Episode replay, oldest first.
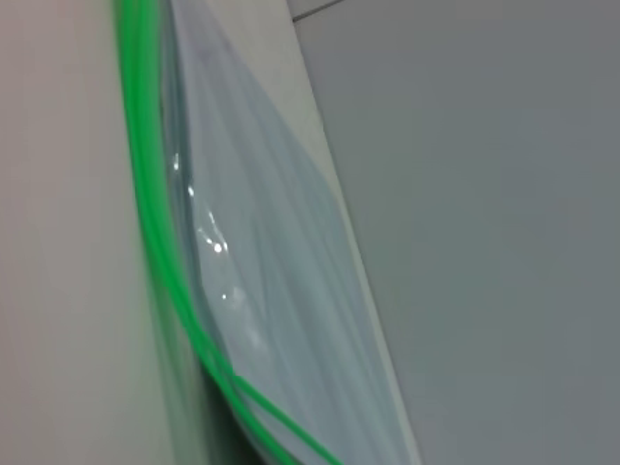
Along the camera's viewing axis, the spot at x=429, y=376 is 45.5 cm out.
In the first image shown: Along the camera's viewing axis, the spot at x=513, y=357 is 44.4 cm out.
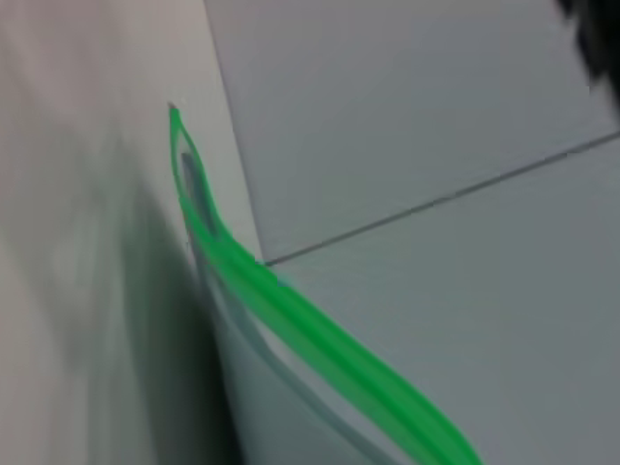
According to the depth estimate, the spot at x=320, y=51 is 66.1 cm from the camera.
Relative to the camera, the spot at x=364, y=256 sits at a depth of 55.0 cm.
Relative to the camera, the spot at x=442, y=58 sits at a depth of 61.7 cm.
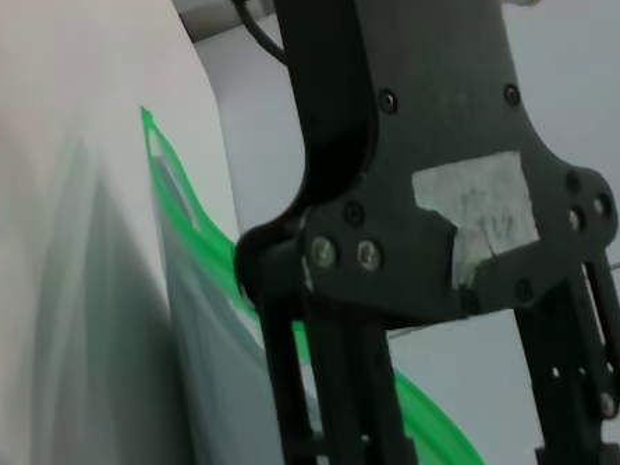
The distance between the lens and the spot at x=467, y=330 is 53.9 cm.
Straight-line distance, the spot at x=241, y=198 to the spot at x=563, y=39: 28.2 cm.
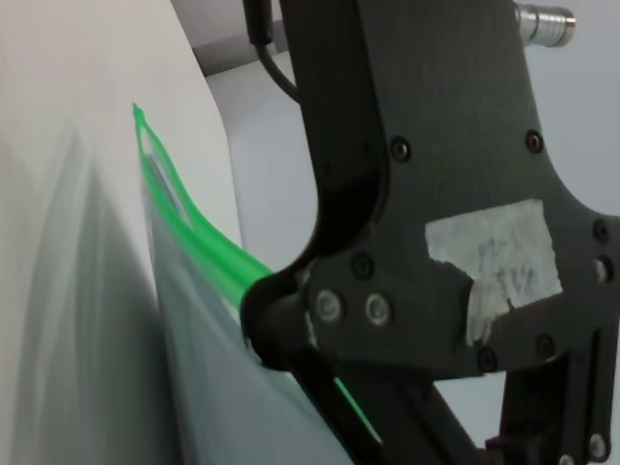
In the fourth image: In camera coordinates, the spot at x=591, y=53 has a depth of 67.0 cm.
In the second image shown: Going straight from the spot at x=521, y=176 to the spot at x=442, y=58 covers 12.0 cm.
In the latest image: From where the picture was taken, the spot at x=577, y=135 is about 62.8 cm away.
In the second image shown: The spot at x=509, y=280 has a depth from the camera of 51.6 cm.
